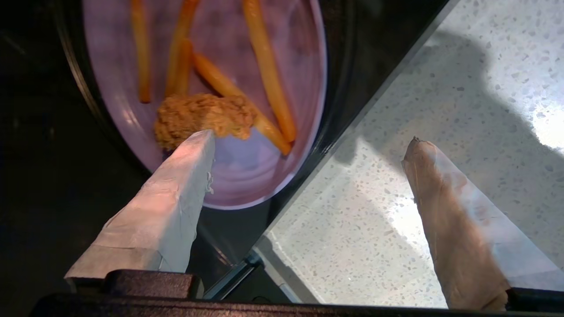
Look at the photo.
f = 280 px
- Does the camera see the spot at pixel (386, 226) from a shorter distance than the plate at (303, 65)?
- No
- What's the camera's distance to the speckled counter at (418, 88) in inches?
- 7.6 in
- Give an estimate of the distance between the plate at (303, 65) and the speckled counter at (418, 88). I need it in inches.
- 3.4 in
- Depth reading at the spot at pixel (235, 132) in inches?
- 6.8 in
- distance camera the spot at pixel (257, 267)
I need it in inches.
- 11.5 in
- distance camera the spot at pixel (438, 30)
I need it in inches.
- 7.0 in
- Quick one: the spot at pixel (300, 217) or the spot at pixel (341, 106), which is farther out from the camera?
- The spot at pixel (300, 217)
